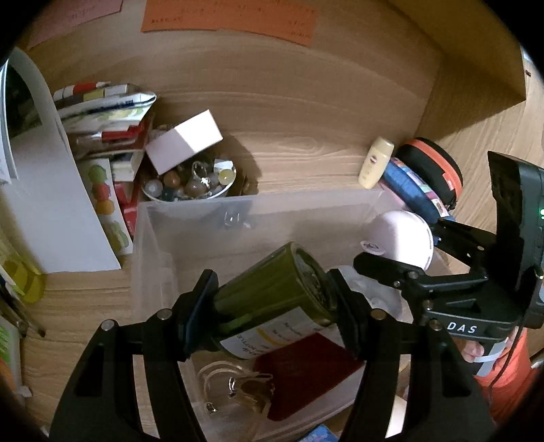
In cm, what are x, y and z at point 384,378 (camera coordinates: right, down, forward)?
(3.3, 4.7, 4.2)

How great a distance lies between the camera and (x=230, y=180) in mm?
212

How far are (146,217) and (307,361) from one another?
0.466 ft

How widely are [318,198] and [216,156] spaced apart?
123 mm

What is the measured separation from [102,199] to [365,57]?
37.6cm

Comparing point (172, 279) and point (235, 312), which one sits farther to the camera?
point (172, 279)

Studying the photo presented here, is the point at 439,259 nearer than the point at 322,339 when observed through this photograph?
No

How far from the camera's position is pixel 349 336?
0.232 ft

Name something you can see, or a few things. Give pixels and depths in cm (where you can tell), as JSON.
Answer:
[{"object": "clear plastic bin", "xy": [190, 218]}, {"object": "dark red box", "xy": [306, 374], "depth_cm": 9.2}, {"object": "dark green bottle", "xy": [272, 306], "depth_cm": 7.5}, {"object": "white box", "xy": [184, 139], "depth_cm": 17.0}, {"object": "white sheet", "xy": [51, 211]}]

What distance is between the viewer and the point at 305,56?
0.207 m

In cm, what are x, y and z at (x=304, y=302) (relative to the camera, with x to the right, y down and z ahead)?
(1.2, 3.0, 7.2)

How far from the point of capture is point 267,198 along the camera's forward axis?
169 millimetres

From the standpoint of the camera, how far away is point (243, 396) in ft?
0.259

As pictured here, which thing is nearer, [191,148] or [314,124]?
[191,148]

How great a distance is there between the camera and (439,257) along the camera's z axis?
0.160 m

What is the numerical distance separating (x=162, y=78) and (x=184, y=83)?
2.8cm

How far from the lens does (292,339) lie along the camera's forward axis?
0.258 feet

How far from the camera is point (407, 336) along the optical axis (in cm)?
6.1
